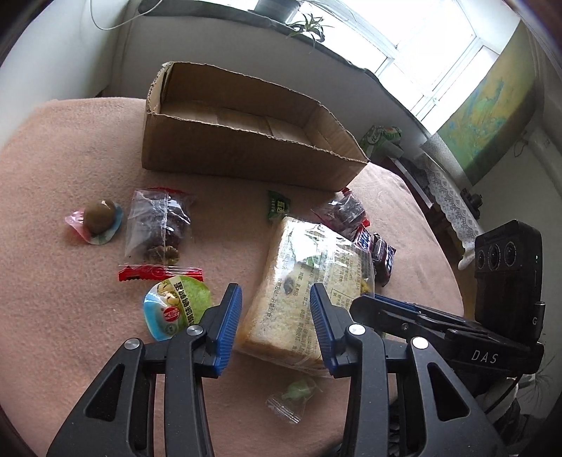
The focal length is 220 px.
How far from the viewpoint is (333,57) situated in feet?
1.85

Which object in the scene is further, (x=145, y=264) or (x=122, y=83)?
(x=122, y=83)

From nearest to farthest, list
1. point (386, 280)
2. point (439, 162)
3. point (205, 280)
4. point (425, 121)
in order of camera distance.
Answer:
point (205, 280), point (386, 280), point (439, 162), point (425, 121)

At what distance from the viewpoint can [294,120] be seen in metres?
0.34

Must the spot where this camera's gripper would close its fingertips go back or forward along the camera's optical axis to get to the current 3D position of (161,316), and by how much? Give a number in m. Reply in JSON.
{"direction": "back", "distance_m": 0.033}

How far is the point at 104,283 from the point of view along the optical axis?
104 mm

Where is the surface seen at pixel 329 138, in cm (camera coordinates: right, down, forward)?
(8.3, -15.1, 31.2)

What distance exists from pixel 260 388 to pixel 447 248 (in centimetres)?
175.6

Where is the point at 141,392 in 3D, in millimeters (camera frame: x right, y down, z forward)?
(-45, 52, 46)

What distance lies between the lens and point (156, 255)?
0.12 m

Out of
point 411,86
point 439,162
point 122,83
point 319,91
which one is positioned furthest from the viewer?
point 411,86

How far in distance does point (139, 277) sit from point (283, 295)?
0.297 feet

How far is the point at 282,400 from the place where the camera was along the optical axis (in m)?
0.11

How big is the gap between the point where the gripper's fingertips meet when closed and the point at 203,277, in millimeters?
53

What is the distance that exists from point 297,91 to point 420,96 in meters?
1.82

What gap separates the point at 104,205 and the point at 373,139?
1.06m

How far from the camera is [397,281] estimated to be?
9.74 inches

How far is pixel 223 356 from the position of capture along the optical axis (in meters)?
0.07

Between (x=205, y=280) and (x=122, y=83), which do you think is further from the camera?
(x=122, y=83)

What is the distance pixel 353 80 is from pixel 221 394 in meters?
0.96

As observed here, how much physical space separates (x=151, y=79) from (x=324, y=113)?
0.59 metres

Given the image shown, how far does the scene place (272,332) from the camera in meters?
0.11

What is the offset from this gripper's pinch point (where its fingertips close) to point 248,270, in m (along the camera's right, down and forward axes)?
(-0.022, -0.007, 0.033)

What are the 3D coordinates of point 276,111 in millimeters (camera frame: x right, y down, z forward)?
(-1, -202, 316)

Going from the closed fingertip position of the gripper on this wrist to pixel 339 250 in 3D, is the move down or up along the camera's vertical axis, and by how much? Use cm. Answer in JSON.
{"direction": "up", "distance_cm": 2.2}

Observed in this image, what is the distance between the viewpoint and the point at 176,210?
134 millimetres

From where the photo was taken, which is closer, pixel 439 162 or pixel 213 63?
pixel 213 63
